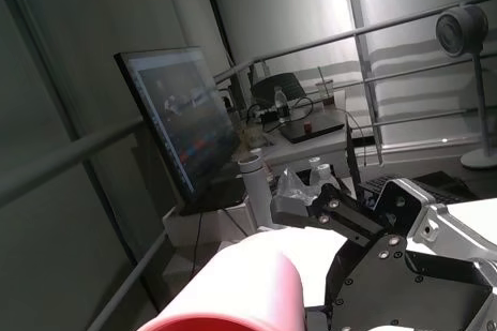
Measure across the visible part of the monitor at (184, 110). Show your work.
True size ≈ 36.0 cm
Edge pixels: (155, 50), (215, 173)
Apparent size = √((215 − 155)² + (173 − 50)²) = 137 px
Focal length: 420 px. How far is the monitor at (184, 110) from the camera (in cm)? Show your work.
Distance = focal length × true size ÷ apparent size = 420 × 36.0 ÷ 137 = 110.4 cm
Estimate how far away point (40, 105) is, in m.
1.12
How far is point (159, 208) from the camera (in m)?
1.33
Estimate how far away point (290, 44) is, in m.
2.97
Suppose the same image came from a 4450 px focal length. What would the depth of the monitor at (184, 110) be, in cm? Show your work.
Distance = focal length × true size ÷ apparent size = 4450 × 36.0 ÷ 137 = 1169.3 cm
